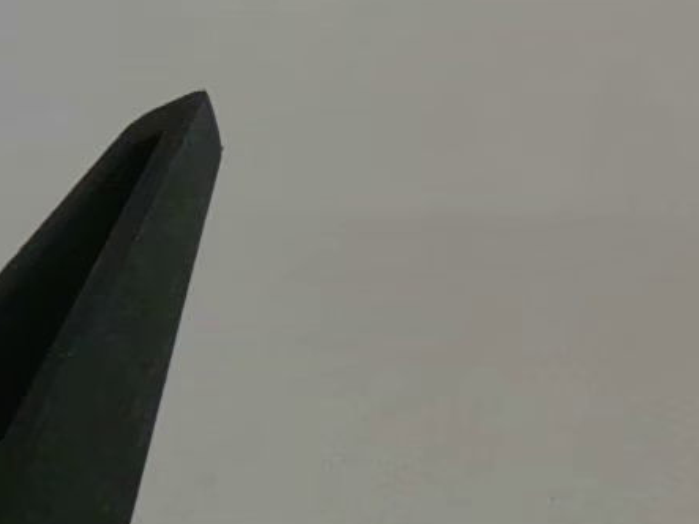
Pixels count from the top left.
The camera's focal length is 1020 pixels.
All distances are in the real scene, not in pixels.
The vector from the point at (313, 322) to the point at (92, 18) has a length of 133 millimetres.
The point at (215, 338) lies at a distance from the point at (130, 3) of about 129 millimetres.
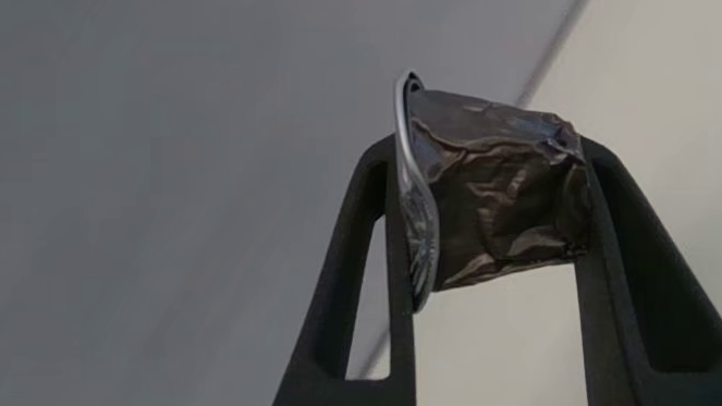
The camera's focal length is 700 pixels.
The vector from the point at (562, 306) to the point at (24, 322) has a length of 163 millimetres.
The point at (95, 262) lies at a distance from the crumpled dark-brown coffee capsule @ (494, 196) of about 146 millimetres.
